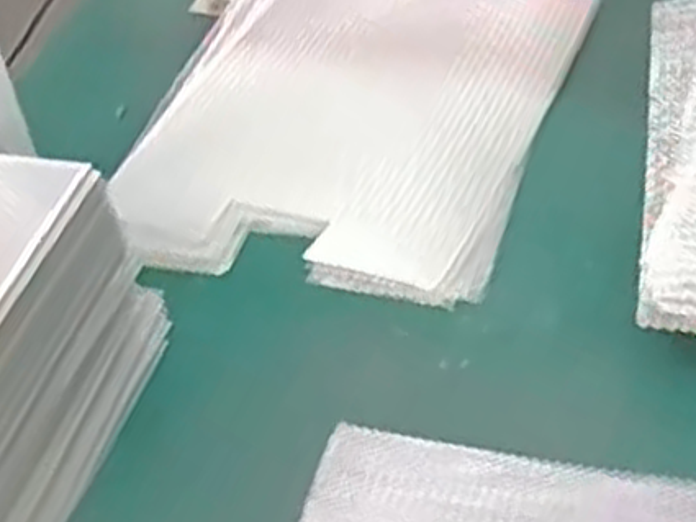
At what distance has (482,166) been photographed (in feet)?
2.58

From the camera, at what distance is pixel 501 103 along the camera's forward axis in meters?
0.82

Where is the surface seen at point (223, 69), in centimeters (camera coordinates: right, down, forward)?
(-9.3, -14.3, 88.6)

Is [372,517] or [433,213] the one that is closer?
[372,517]

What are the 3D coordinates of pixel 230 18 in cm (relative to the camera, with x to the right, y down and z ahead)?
(-9.3, -19.2, 94.2)

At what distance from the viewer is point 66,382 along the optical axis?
24.51 inches

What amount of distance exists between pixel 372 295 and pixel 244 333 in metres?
0.08

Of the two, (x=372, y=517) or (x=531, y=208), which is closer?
(x=372, y=517)

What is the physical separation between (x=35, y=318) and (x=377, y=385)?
0.671 feet

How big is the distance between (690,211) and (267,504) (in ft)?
0.93

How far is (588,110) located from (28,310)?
40.9 cm

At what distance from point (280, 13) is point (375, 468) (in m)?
0.45

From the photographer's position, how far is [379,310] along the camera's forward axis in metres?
0.72

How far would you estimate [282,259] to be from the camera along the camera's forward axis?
29.37 inches

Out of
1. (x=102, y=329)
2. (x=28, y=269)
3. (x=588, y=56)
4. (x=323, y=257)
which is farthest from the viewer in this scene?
(x=588, y=56)

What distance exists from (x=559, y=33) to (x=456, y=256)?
234 mm

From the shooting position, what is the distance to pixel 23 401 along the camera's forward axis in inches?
23.06

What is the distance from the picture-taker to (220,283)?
732 millimetres

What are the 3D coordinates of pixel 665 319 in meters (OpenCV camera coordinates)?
(0.150, 0.028, 0.559)

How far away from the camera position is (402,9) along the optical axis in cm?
92.9

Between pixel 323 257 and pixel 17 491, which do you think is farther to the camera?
pixel 323 257

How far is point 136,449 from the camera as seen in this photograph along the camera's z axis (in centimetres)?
66.4

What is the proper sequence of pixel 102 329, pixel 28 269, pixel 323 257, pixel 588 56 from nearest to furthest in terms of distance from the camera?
pixel 28 269 < pixel 102 329 < pixel 323 257 < pixel 588 56
